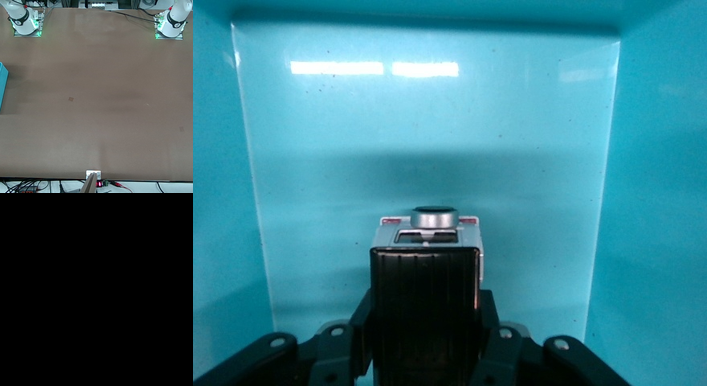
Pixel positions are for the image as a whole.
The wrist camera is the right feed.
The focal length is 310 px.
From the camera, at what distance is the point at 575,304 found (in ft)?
0.729

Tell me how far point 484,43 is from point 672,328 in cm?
18.1

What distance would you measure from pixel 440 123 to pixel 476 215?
0.201 ft

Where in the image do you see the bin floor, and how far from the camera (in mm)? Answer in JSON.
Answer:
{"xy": [426, 129], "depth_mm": 184}

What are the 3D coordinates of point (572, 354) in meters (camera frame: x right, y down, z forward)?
(0.039, 0.053, 0.101)

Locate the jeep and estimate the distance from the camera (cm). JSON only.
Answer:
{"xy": [426, 240], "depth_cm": 13.2}

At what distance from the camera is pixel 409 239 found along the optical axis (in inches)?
5.21

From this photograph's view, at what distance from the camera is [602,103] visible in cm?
19.2

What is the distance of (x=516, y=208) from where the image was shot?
0.201m

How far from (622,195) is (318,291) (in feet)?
0.654

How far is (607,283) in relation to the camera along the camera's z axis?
0.664ft

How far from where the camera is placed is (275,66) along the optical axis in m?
0.167

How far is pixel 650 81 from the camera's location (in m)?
0.166

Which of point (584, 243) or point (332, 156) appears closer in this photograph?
point (332, 156)

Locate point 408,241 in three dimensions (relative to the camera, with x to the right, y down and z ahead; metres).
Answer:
(-0.018, 0.020, 0.130)

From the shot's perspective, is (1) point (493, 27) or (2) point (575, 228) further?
(2) point (575, 228)

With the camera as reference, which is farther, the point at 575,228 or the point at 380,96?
the point at 575,228

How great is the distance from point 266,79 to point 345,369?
154mm

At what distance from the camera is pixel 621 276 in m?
0.190
